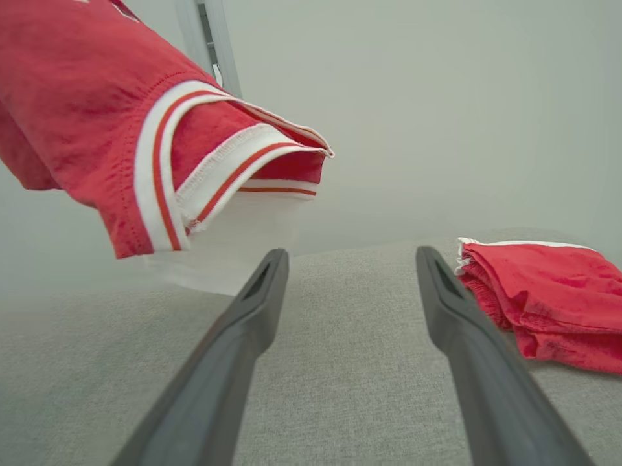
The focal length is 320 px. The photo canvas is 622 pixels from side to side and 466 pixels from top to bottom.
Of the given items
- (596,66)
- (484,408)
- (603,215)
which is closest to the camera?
(484,408)

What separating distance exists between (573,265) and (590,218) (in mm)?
609

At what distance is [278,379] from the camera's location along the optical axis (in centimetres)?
26.1

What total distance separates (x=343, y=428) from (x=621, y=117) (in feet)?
2.828

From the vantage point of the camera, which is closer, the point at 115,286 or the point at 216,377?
the point at 216,377

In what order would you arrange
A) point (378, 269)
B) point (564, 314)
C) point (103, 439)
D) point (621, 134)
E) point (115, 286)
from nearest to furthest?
1. point (564, 314)
2. point (103, 439)
3. point (378, 269)
4. point (115, 286)
5. point (621, 134)

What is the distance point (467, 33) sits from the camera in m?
0.575

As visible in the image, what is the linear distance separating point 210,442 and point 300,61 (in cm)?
66.2

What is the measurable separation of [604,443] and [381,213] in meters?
0.581

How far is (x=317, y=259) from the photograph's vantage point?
44.6 cm

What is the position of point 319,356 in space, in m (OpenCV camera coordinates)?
(0.008, 0.107, 0.276)

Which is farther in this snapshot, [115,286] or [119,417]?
[115,286]

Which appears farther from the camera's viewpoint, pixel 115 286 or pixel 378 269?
pixel 115 286

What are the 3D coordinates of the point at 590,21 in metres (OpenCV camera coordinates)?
(0.543, -0.415, 0.551)

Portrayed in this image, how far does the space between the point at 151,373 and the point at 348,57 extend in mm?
595

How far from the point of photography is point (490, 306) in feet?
0.877

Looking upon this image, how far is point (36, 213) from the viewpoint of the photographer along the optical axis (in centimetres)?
76.2

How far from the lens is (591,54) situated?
1.884 feet

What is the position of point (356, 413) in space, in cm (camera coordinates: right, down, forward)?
(3.3, 12.9, 22.5)

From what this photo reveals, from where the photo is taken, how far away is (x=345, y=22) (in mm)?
579

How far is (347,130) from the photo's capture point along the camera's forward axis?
0.658 meters

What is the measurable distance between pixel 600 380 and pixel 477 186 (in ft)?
1.820

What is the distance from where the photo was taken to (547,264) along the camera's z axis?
290 mm
